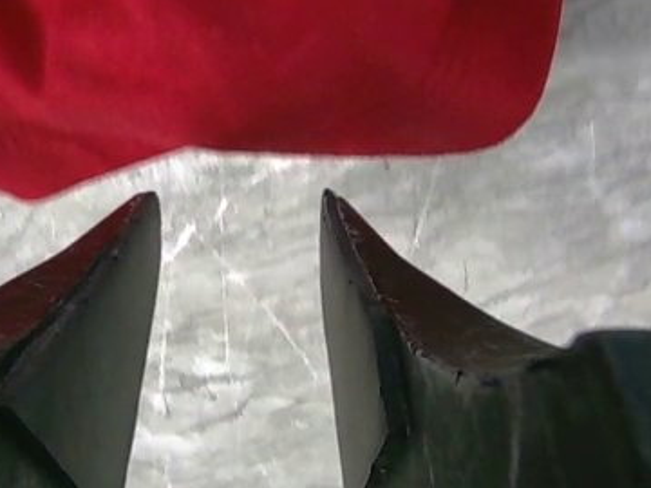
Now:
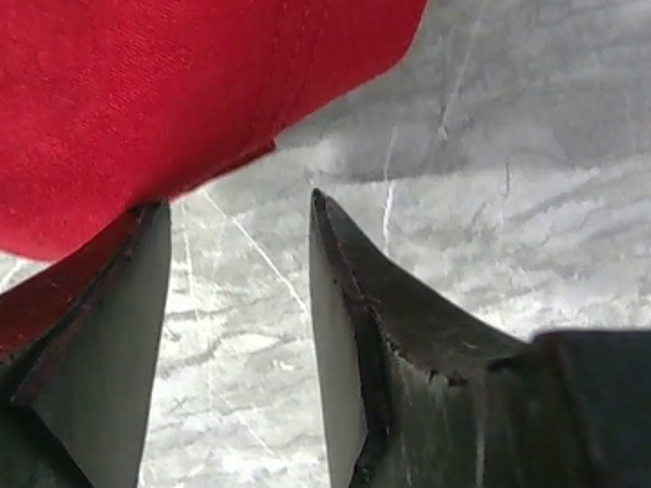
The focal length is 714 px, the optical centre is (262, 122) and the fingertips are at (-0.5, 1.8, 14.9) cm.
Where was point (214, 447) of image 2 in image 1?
out of view
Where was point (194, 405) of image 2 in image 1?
[224, 457]
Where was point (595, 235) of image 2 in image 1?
[532, 324]
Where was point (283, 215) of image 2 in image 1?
[299, 301]
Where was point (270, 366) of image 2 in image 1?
[287, 423]
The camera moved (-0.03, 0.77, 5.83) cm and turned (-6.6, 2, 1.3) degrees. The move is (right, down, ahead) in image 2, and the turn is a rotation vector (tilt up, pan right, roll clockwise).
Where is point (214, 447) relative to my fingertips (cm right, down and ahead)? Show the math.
Match in image 1: out of view, so can't triangulate
Depth by eye ≈ 23.0 cm
Right of the camera = (x - centre x) * depth / focal length = (214 - 262) * 23.0 / 714 = -1.5 cm
Down from the camera = (y - centre y) * depth / focal length = (447 - 122) * 23.0 / 714 = 10.5 cm
From the fingertips = (right, down, depth) - fingertips = (-1.5, 10.5, 23.0) - (-0.5, 1.8, 14.9) = (-1.0, 8.7, 8.1) cm
Between the fingers? no
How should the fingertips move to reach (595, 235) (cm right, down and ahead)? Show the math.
Match in image 1: (532, 324)
Lens distortion: small
With the camera's turn undone = (532, 324) rotated by (6.6, -2, -1.3) degrees = (501, 230)
Parallax in x = 501 - 595 = -94 px
Pixels from centre = 501 - 262 = 239 px
Depth = (focal length * move right - pixels from centre * move ahead) / parallax = (714 * (-0.03) - 239 * 5.83) / (-94) = (-21.42 - 1393.37) / (-94) = -1414.79 / (-94) = 15.1 cm
Right of the camera = (x - centre x) * depth / focal length = (595 - 262) * 15.1 / 714 = 7.0 cm
Down from the camera = (y - centre y) * depth / focal length = (235 - 122) * 15.1 / 714 = 2.4 cm
From the fingertips = (right, down, depth) - fingertips = (7.0, 2.4, 15.1) - (-0.5, 1.8, 14.9) = (7.5, 0.6, 0.2) cm
Between the fingers? no
